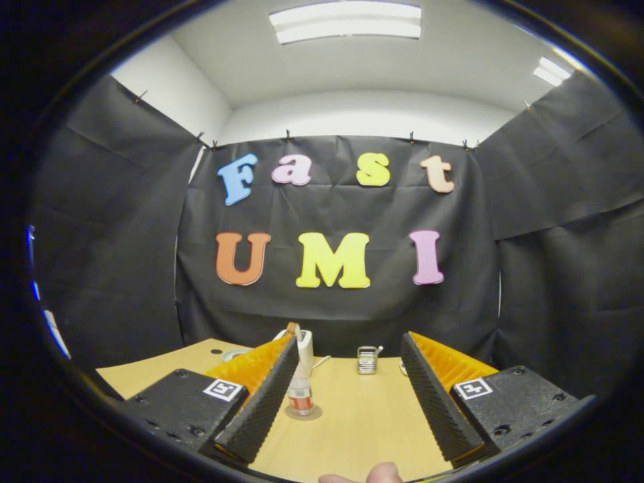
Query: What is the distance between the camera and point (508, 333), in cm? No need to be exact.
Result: 70 cm.
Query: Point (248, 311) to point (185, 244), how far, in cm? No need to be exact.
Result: 65 cm.
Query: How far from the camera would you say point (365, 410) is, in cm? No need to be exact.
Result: 40 cm.
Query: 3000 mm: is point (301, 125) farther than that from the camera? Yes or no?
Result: No.
